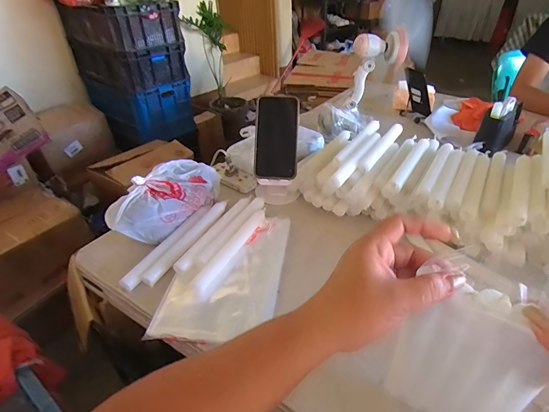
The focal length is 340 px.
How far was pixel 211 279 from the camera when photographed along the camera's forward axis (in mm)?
524

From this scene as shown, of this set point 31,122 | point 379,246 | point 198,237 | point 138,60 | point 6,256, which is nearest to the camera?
point 379,246

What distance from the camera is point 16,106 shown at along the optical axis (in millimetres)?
1403

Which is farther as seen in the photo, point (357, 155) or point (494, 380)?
point (357, 155)

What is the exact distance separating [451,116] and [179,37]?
1589mm

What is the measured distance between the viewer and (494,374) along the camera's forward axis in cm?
26.4

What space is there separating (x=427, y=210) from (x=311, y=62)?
5.892ft

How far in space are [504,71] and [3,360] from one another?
1.807 meters

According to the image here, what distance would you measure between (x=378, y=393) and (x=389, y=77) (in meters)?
0.775

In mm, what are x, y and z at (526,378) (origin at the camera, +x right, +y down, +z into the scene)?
(193, 132, 244)

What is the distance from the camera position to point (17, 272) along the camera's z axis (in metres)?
1.212

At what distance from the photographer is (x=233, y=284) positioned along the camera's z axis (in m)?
0.512

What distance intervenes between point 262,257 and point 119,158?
1.284 m

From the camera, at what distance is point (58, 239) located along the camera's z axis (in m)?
1.229

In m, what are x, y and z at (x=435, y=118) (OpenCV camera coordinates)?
(0.492, -0.266, 1.004)

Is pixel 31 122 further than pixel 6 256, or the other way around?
pixel 31 122

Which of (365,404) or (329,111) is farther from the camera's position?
(329,111)

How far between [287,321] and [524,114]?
3.848 feet

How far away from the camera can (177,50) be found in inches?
79.46

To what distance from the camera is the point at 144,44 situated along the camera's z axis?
1.871 metres

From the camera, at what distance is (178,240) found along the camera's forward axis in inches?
22.75

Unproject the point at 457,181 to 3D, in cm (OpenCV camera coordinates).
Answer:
(29.9, -4.1, 53.3)

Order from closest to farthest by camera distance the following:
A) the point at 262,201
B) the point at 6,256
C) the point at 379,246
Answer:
the point at 379,246
the point at 262,201
the point at 6,256
